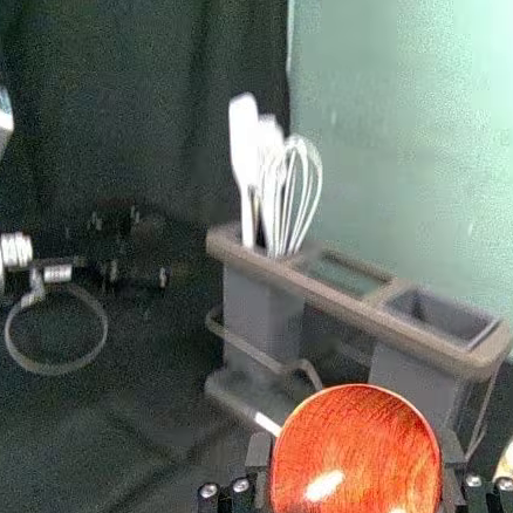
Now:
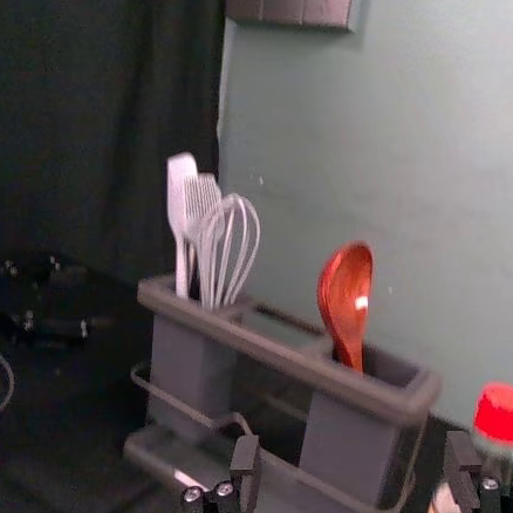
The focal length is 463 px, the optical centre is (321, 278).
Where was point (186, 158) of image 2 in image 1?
[247, 100]
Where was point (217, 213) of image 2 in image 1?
[277, 159]
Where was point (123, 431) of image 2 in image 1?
[203, 372]
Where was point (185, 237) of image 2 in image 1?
[248, 183]
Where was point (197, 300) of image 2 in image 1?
[263, 247]
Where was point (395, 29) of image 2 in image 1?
out of view
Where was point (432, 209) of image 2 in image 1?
out of view
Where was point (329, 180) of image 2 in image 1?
[403, 112]
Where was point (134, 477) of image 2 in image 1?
[214, 414]
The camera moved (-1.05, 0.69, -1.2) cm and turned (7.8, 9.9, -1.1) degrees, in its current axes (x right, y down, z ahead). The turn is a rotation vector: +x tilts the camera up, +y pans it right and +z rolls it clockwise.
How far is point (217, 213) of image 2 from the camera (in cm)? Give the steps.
In image 1: (277, 159)
Lens distortion: small
With the camera's turn undone = (277, 159) rotated by (-7.8, -9.9, 1.1) degrees = (198, 220)
Disparity in x = 198 - 217 = -19 px
Pixels from centre = 198 - 321 = -123 px
Depth = (focal length · move right - pixels from centre · move ahead) / disparity = (463 · (-1.05) - (-123) · (-1.2)) / (-19) = (-486.15 - 147.6) / (-19) = -633.75 / (-19) = 33.4 cm
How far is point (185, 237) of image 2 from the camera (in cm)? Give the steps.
In image 1: (248, 183)
Lens distortion: small
With the camera's turn undone = (248, 183) rotated by (-7.8, -9.9, 1.1) degrees = (166, 243)
Disparity in x = 166 - 185 = -19 px
Pixels from centre = 166 - 321 = -155 px
Depth = (focal length · move right - pixels from centre · move ahead) / disparity = (463 · (-1.05) - (-155) · (-1.2)) / (-19) = (-486.15 - 186) / (-19) = -672.15 / (-19) = 35.4 cm
